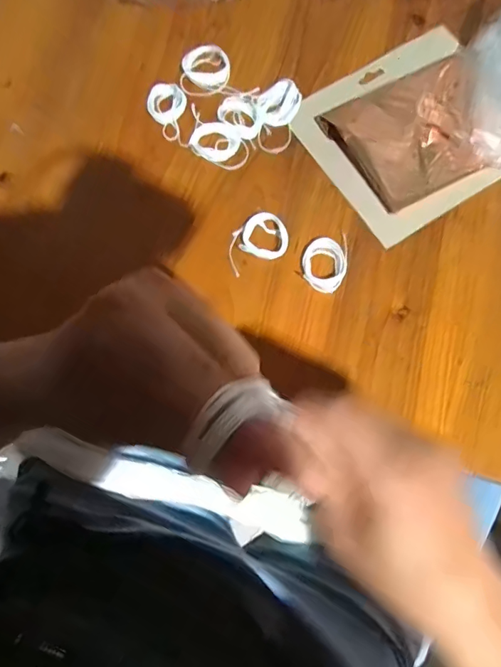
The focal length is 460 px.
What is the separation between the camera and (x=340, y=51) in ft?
1.472

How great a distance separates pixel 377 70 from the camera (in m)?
0.442

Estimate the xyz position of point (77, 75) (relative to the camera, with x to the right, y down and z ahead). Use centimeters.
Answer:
(-16.0, -23.9, 43.0)

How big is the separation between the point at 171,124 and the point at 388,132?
195mm

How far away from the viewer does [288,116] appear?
1.390 feet

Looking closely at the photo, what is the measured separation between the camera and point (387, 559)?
7.91 inches

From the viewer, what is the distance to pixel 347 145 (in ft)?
1.344

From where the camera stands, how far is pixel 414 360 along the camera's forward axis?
0.367 metres

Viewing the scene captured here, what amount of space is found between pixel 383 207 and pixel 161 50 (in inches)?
10.29

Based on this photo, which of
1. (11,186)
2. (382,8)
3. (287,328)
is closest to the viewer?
(287,328)

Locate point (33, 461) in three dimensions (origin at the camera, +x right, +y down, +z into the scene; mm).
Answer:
(-209, 123, 448)

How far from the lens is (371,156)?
15.94 inches

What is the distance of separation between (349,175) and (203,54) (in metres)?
0.183

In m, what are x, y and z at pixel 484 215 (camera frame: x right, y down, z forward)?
(0.199, -0.100, 0.395)

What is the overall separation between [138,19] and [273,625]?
0.564 metres

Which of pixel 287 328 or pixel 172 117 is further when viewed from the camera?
pixel 172 117

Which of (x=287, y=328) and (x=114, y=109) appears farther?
(x=114, y=109)

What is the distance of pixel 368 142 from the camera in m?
0.407

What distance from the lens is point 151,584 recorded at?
0.347 meters

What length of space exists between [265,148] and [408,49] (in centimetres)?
17.7

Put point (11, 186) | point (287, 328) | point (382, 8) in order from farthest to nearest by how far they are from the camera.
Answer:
point (382, 8) > point (11, 186) > point (287, 328)

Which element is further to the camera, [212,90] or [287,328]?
[212,90]

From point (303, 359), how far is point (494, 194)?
0.221m
